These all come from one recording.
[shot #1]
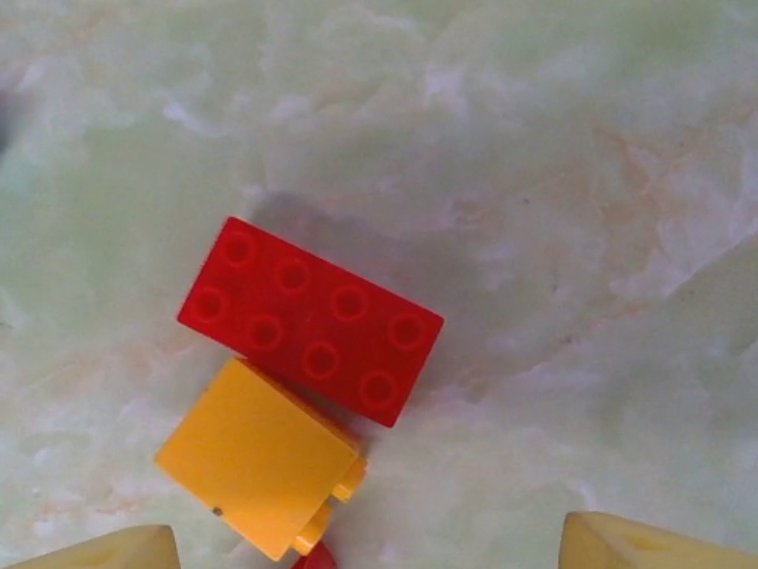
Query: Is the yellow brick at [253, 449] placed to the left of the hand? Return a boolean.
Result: true
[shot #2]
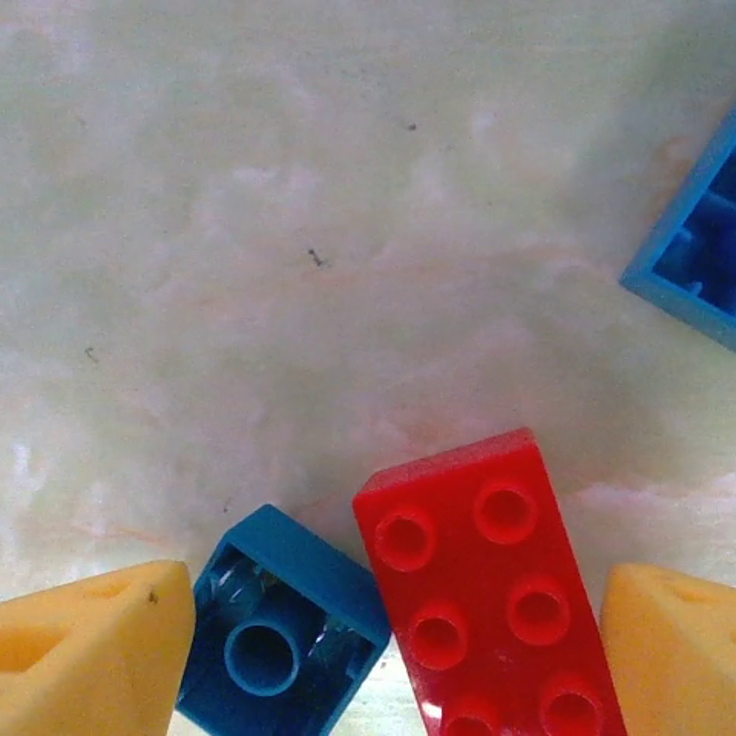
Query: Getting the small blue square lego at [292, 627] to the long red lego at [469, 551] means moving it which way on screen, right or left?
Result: right
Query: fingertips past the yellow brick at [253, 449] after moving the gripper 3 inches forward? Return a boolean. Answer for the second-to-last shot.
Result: true
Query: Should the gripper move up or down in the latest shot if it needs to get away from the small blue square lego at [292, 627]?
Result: up
